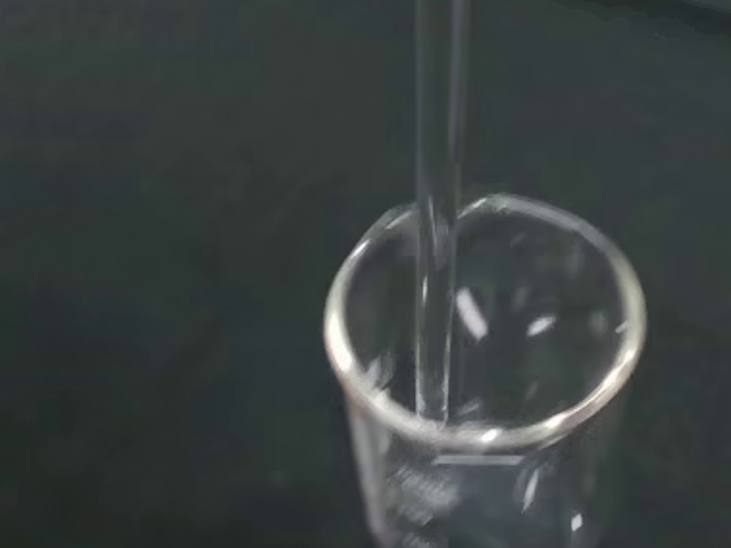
Determine whether the spot at (137, 543) is positioned at a distance of less than 0.53 m from the camera. True or false?
Answer: True.
which of the spot at (508, 393) and the spot at (77, 77) does the camera see from farther away
Answer in a sentence.
Answer: As for the spot at (508, 393) and the spot at (77, 77), the farther away is the spot at (77, 77).
How long would a straight line from the spot at (524, 527) to the spot at (181, 520) be? Roughly is fine. Answer in a sentence.
Answer: Between the spot at (524, 527) and the spot at (181, 520), the distance is 0.11 m.
how far away is the spot at (181, 520) from the camera in this shot
Roughly is fine. Answer in a sentence.
Answer: In camera coordinates, the spot at (181, 520) has a depth of 0.33 m.
Does the spot at (524, 527) or the spot at (352, 133) sit farther from the camera? Answer in a sentence.
Answer: In this photo, of the spot at (524, 527) and the spot at (352, 133), the more distant one is the spot at (352, 133).
Estimate depth: the spot at (595, 304). Roughly is fine. Answer in a sentence.
Answer: Measured from the camera, the spot at (595, 304) is 0.26 m away.
